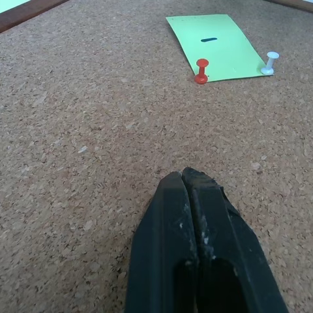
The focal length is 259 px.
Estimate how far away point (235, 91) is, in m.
0.15
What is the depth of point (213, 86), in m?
0.15
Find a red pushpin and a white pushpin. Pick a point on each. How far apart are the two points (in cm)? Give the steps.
Red pushpin: pixel (202, 70), depth ~ 14.3 cm
White pushpin: pixel (270, 61), depth ~ 15.3 cm
Offset across the image ~ 4.3 cm
Depth offset = 15.3 - 14.3 = 1.0 cm
Total distance = sqrt(offset across the image**2 + depth offset**2) = sqrt(4.3**2 + 1.0**2) = 4.4 cm
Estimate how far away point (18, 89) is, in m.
0.13
